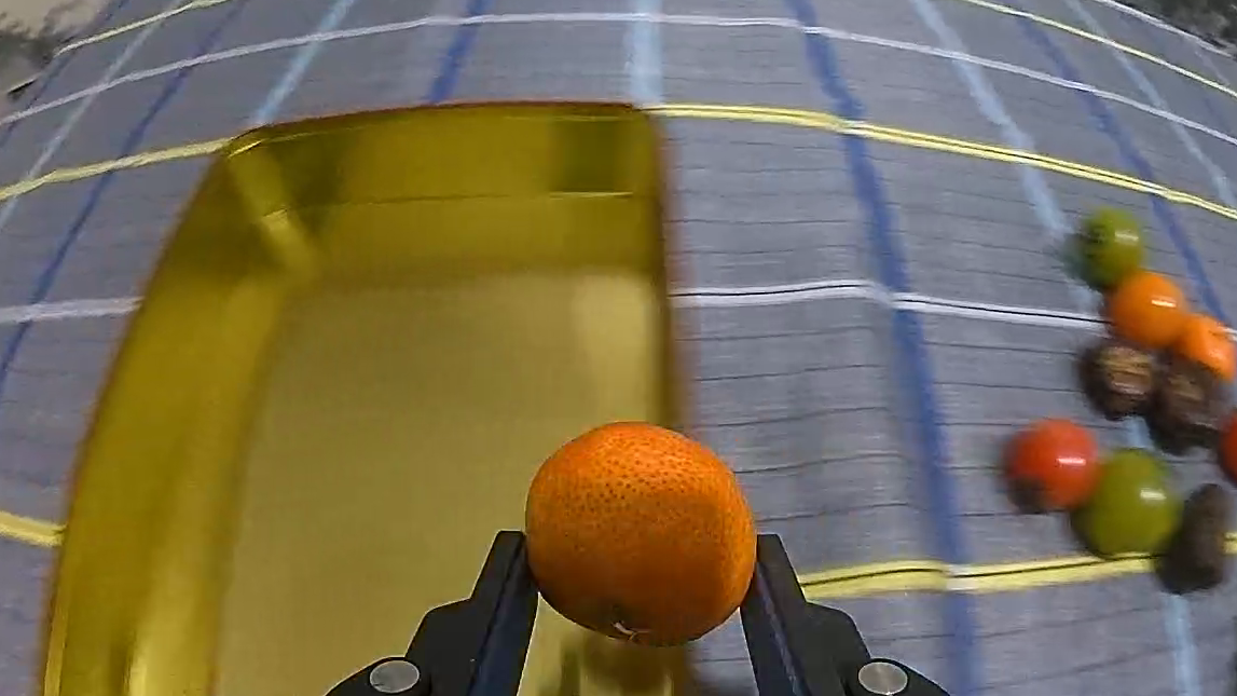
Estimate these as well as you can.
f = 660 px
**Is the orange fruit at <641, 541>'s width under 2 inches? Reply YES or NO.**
YES.

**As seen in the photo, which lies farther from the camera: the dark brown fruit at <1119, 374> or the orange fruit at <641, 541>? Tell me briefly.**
My answer is the dark brown fruit.

